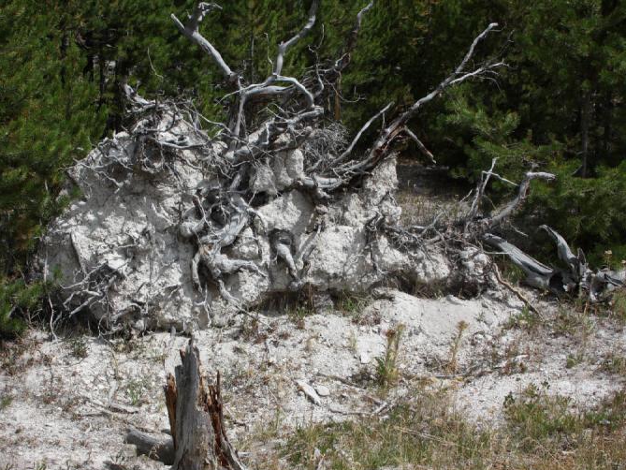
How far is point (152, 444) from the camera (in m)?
4.830
